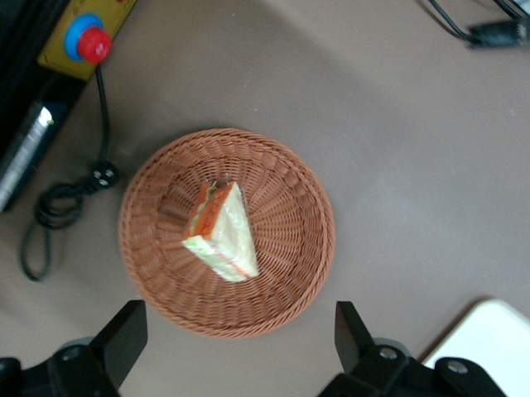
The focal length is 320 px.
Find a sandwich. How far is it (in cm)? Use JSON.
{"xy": [223, 231], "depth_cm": 37.4}
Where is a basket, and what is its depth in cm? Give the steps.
Pixel: (295, 274)
Endpoints: (175, 140), (279, 325)
Size in pixels = √((279 - 175)² + (325 - 140)²) = 212 px
Real size ≈ 29.1 cm
Depth = focal length × real size / size in pixels = 320 × 29.1 / 212 = 43.9 cm
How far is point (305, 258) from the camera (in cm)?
46.7
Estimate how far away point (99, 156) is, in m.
0.47
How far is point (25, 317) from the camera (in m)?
0.52
